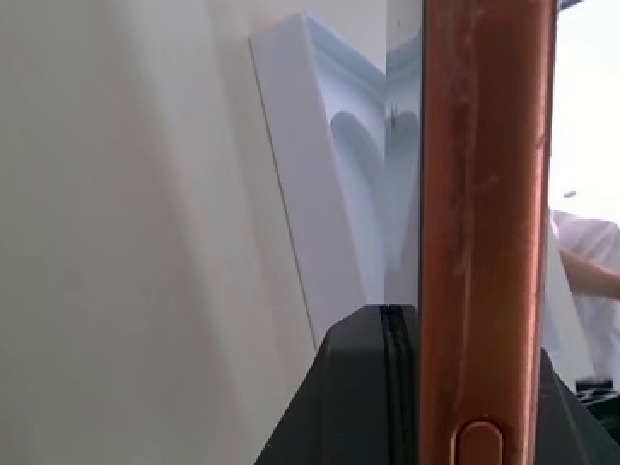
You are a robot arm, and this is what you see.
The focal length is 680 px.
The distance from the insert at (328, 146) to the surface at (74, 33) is 10 cm.
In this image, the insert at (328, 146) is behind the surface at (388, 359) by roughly 17 cm.
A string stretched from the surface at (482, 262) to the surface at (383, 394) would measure 2 cm.
